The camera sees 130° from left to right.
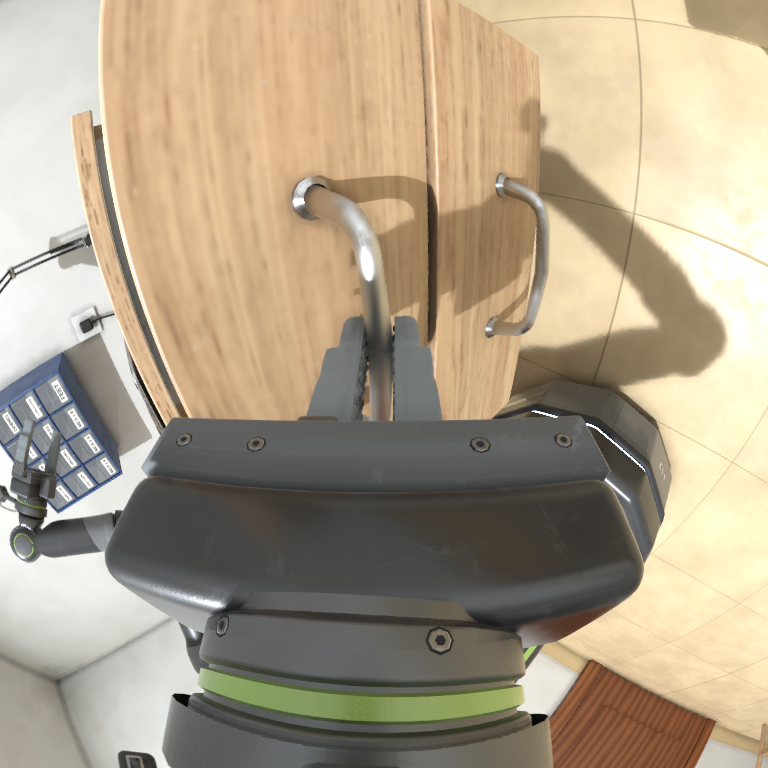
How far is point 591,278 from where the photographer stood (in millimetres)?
574

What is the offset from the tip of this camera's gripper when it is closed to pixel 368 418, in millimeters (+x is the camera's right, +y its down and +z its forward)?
(-7, 42, 20)

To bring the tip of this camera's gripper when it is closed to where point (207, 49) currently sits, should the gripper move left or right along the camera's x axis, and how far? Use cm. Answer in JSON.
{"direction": "left", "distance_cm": 6.5}

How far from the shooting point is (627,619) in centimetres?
81.3

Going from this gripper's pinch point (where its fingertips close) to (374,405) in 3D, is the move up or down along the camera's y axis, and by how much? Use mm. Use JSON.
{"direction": "down", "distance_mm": 34}

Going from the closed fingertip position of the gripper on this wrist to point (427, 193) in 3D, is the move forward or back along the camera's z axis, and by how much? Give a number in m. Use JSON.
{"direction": "forward", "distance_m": 0.024}

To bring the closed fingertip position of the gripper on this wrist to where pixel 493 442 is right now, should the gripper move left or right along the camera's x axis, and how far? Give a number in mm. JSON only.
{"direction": "right", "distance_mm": 26}

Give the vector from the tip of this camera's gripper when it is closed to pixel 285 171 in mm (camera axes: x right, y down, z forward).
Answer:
(-40, -66, -42)

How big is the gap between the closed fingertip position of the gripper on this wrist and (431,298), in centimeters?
8.1

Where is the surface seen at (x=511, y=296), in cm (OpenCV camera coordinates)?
(12.4, -8.5, 30.6)

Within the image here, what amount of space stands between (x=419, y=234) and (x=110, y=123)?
0.567 feet

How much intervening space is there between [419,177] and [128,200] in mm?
153

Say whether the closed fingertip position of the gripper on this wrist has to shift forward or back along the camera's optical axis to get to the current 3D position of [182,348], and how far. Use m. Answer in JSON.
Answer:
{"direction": "back", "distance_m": 0.040}

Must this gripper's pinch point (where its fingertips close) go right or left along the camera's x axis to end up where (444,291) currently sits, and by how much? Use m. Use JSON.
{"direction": "right", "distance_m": 0.043}

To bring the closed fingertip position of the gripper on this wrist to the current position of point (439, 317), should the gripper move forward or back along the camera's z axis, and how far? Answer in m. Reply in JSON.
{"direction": "forward", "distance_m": 0.071}

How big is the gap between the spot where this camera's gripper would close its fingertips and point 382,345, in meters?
0.023

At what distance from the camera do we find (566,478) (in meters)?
0.063

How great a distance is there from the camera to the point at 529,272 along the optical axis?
1.040 feet

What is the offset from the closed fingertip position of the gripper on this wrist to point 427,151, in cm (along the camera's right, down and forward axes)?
(2.7, -11.6, 0.7)

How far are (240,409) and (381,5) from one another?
0.228 metres
